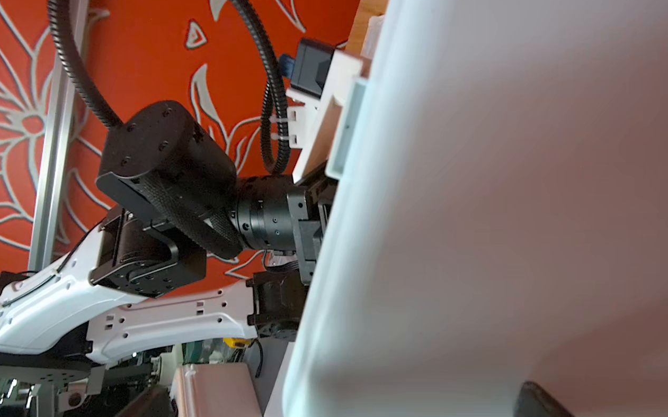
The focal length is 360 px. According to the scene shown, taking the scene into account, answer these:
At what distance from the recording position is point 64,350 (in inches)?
15.30

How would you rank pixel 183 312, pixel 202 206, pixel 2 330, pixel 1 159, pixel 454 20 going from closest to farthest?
pixel 454 20 → pixel 202 206 → pixel 2 330 → pixel 183 312 → pixel 1 159

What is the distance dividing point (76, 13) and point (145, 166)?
0.513 metres

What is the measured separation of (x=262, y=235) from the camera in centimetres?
26.0

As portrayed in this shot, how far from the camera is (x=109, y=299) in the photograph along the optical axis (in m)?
0.319

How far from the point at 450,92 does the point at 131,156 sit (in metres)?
0.215

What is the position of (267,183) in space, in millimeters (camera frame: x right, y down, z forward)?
(-49, -18, 263)

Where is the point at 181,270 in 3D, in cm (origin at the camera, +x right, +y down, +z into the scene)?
(-12.1, 4.6, 28.9)

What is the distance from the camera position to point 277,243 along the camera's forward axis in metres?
0.259

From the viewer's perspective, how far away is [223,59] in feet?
2.149

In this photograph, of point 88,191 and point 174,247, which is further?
point 88,191

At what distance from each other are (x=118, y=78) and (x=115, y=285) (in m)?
0.438

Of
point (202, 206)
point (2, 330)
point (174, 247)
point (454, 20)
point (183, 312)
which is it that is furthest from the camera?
point (183, 312)

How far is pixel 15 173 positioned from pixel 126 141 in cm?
51.9

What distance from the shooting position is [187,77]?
2.107 feet

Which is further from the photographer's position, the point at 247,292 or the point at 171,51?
the point at 171,51

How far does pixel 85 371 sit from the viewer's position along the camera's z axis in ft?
1.295

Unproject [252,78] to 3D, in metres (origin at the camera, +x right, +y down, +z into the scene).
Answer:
(-0.157, -0.234, 0.687)

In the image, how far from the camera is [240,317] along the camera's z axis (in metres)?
0.451

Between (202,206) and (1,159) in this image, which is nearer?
(202,206)

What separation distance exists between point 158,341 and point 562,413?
1.439 ft

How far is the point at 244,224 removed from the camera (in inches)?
10.29

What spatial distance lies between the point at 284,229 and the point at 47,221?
579 mm
